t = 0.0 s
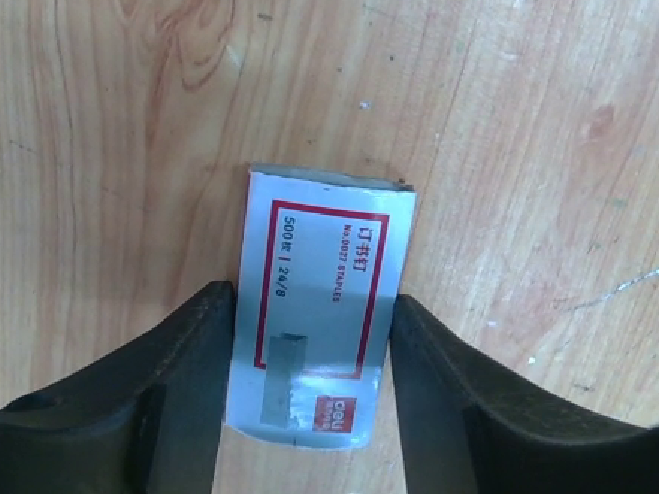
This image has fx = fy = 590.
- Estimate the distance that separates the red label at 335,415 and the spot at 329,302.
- 3.1 cm
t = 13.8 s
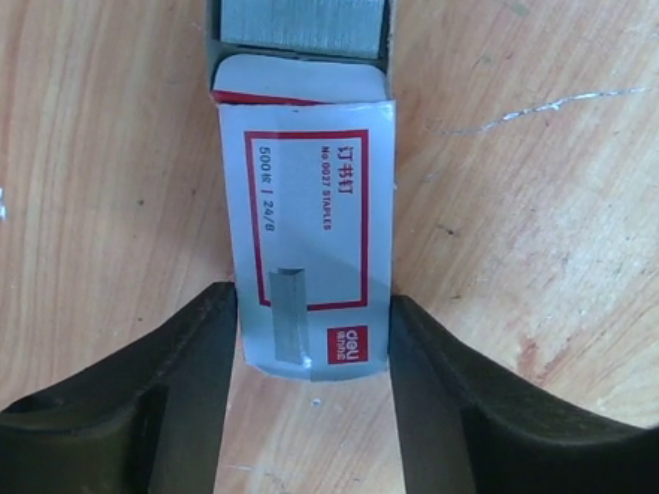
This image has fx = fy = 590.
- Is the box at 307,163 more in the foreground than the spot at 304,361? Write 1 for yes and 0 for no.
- 1
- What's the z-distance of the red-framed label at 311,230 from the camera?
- 13.0 cm
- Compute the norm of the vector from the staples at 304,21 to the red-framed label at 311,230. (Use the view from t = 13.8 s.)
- 4.4 cm
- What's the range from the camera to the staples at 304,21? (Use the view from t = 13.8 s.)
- 11.8 cm
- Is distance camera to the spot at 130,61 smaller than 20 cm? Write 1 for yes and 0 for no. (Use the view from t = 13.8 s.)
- 1
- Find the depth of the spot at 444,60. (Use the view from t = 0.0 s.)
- 13.6 cm
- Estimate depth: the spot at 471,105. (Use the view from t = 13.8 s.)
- 13.0 cm
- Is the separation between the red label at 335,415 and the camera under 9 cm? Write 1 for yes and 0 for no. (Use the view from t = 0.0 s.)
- 0
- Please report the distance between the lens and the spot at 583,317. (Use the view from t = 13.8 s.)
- 14.8 cm
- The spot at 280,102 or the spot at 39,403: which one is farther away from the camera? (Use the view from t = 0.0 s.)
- The spot at 280,102
